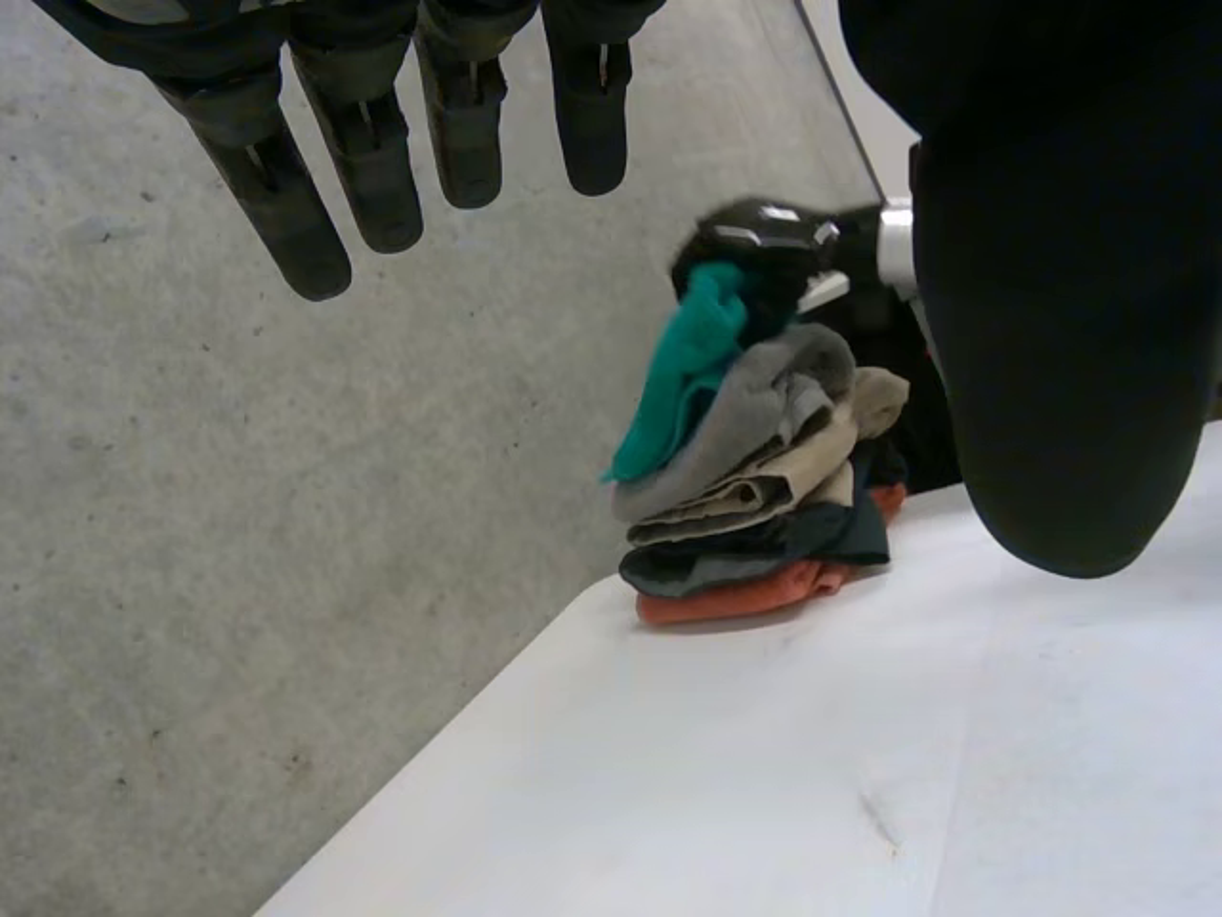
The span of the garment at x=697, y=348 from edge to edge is 51 mm.
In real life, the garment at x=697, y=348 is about 196 mm long.
